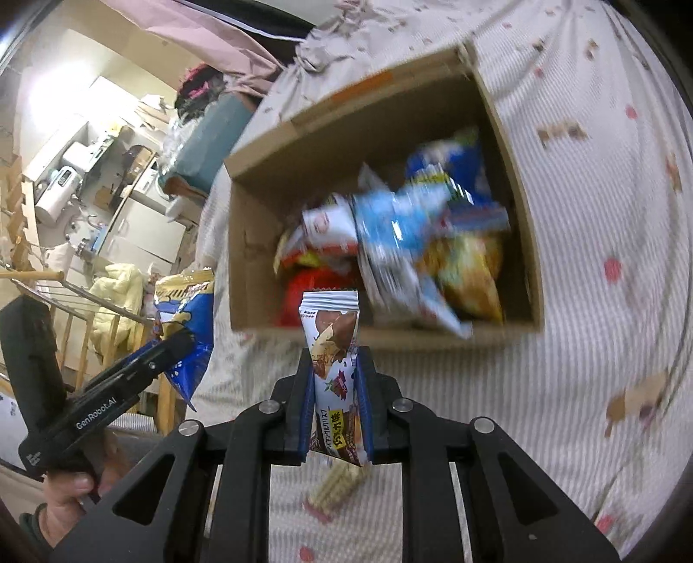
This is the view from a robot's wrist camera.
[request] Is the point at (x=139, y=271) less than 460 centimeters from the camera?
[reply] yes
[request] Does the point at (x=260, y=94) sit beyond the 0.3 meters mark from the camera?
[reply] yes
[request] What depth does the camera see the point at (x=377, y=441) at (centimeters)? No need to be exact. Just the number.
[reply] 6
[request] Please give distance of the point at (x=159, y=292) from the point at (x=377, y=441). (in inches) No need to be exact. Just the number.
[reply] 8
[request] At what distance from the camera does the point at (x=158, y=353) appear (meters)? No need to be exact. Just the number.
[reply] 0.15
